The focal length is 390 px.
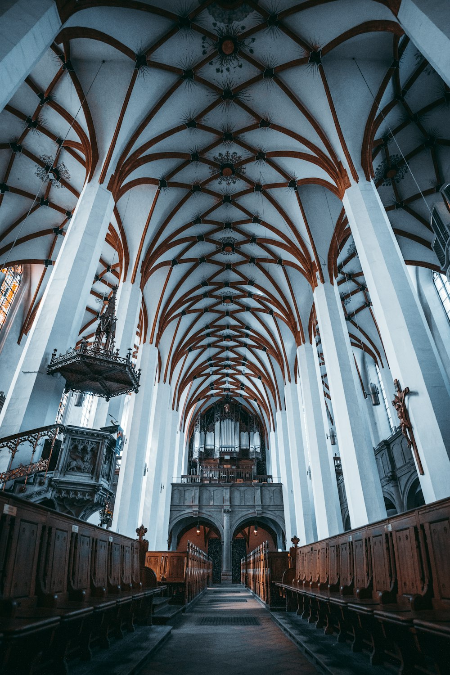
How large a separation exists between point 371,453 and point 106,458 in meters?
6.37

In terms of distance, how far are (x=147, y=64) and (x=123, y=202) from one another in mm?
4363

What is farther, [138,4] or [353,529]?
[138,4]

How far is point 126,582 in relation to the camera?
18.7 feet

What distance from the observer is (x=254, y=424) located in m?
30.9

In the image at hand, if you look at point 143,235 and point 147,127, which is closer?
point 147,127

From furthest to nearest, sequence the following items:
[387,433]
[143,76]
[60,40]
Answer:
1. [387,433]
2. [143,76]
3. [60,40]

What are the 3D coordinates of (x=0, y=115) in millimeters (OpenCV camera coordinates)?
(-6144, -6083, 10555)

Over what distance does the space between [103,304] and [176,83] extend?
375 inches

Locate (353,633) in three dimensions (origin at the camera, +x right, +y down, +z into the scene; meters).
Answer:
(1.44, 3.31, 4.32)

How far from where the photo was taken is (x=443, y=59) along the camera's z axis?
573 centimetres

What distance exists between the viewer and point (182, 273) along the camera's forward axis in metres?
17.4

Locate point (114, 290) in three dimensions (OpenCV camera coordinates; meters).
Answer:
(-2.89, -1.21, 10.04)

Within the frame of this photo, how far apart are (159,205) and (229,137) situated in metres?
3.37

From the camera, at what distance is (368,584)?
171 inches

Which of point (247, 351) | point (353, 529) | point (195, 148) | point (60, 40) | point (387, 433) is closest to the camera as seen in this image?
point (353, 529)

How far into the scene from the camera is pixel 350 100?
10172 mm

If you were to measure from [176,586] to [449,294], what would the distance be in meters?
12.0

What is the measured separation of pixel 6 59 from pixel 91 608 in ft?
22.2

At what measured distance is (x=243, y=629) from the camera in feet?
20.0

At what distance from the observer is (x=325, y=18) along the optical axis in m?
9.17

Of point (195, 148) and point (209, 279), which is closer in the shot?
point (195, 148)

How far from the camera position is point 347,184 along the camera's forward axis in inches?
397
